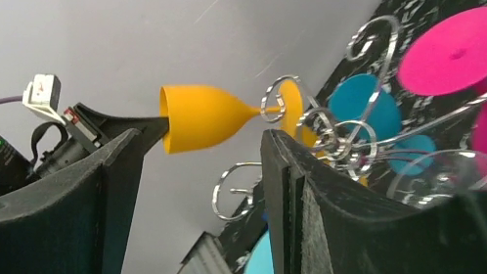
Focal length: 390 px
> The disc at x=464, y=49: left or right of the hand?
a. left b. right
b.
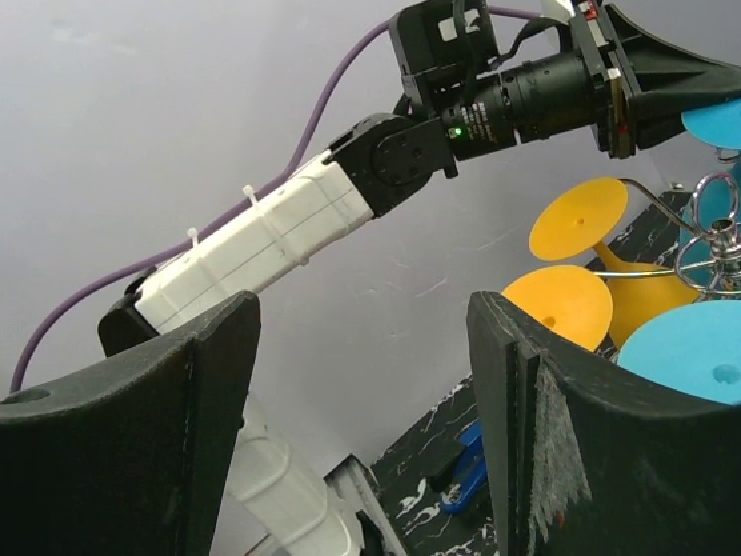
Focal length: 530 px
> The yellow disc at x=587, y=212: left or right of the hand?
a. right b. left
a.
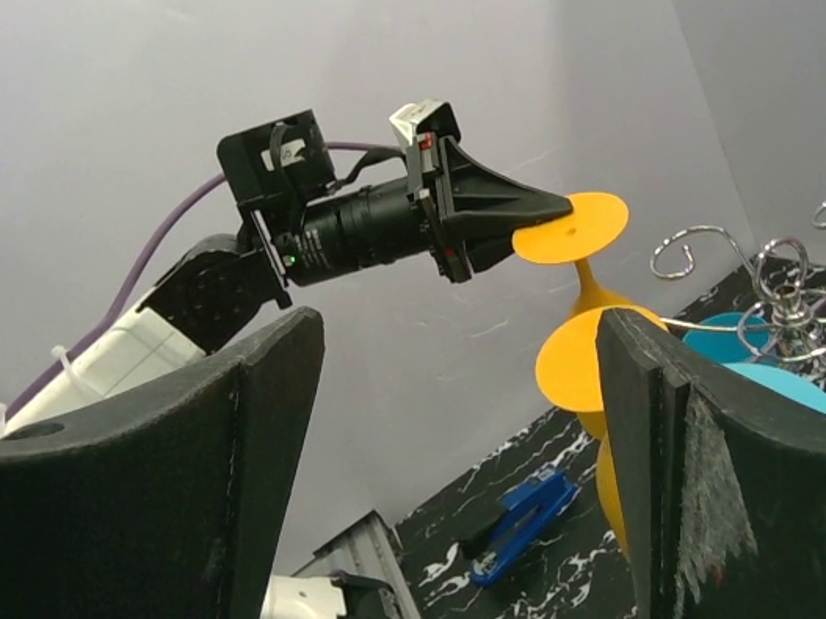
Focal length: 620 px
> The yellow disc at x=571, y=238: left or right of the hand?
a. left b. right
b.
